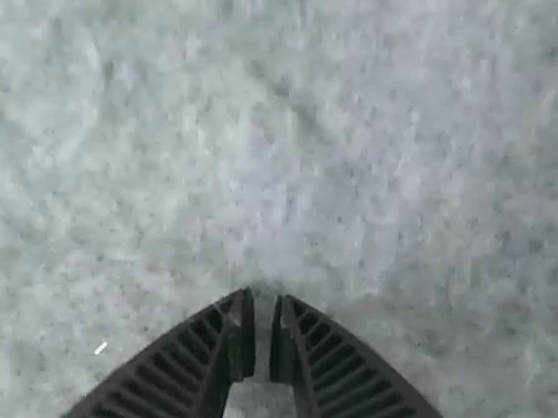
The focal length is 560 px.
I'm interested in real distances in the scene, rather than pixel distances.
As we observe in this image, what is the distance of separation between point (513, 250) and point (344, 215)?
0.130ft

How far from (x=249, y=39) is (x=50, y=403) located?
0.298 ft

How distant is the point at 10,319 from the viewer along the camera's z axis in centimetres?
12.4

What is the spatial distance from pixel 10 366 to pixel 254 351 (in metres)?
0.053

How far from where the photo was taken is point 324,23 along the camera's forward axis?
12.4 cm

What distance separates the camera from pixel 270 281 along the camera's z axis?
12.4 centimetres

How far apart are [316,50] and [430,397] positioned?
82 millimetres

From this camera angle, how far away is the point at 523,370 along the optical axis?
0.126 meters

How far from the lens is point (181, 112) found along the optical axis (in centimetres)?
12.3

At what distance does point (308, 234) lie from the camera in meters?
0.124

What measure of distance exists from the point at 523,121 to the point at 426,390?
64mm

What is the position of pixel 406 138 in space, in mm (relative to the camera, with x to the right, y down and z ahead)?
(28, -16, 125)

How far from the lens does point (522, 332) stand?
12.6 centimetres

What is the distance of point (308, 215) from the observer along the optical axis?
0.124 m

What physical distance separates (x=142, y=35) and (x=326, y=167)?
0.160ft

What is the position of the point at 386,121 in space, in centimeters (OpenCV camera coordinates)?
(2.4, -2.0, 12.4)

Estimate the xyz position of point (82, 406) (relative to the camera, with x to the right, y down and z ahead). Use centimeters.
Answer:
(-3.1, 3.1, 9.0)

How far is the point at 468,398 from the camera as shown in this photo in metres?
0.125
